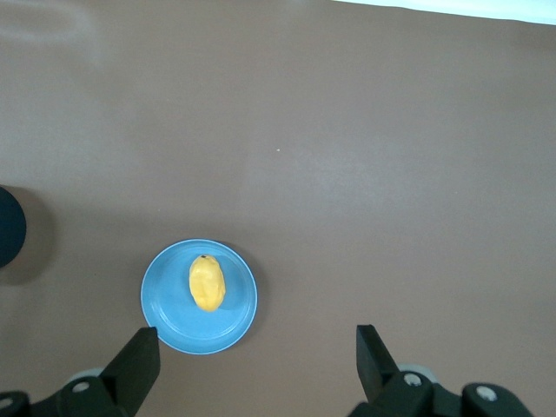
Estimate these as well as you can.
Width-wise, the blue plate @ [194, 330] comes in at 0.196 m.
